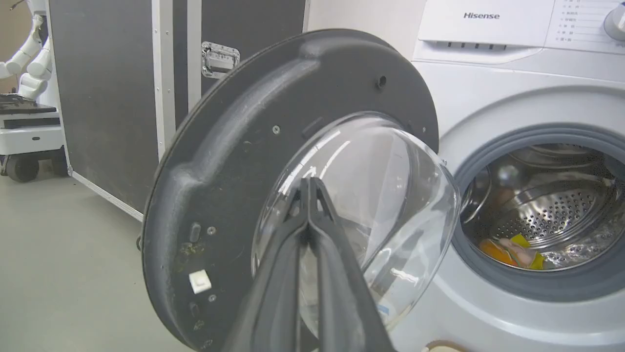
### Which object has the greater depth, the point at [470, 39] or the point at [109, 266]?
the point at [109, 266]

### Depth of the point at [515, 272] from the viewer? Roughly is fine.
49 cm

### Find the depth of the point at [152, 326]. Roughly is fine.
64 cm

### Depth reading at the point at [478, 292]? Roughly is fine.
50 cm

### What's the range from the camera to the point at [110, 86]? Roughly is fine.
68 cm

### I need the actual distance from the point at [110, 86] to the point at [109, 266], not the on-screen one. Roughly is fine.
61 cm

